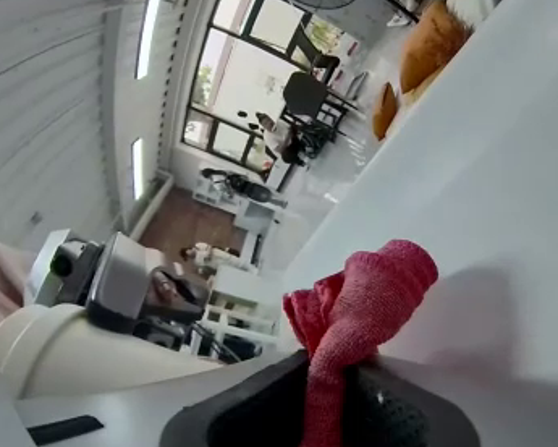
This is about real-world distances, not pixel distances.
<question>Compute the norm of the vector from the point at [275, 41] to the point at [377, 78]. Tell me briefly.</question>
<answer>They're about 2.22 metres apart.</answer>
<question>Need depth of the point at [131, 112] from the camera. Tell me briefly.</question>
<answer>3.23 metres or so.</answer>
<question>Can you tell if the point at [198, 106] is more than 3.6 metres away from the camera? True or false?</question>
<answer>True</answer>
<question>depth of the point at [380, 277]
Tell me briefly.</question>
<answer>0.09 metres, roughly.</answer>
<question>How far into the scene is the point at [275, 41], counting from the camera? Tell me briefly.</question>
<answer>About 3.61 metres.</answer>
